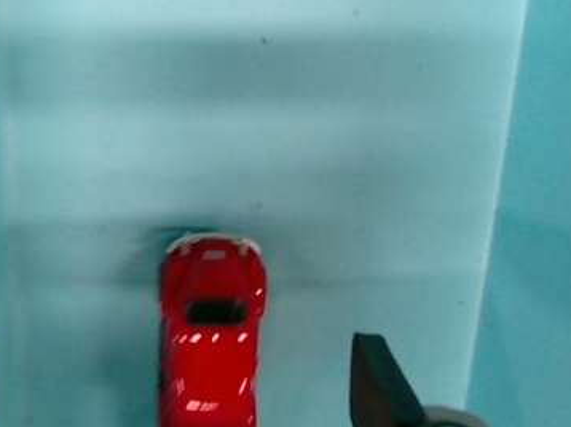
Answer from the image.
how far do the fingers have to go forward to get to the toy car seen at 214,290
(in meters) Number only.
0.070
How far is the toy car seen at 214,290 displaced sideways from the gripper fingers? (in meters) Number only. Count right as positive.
0.011
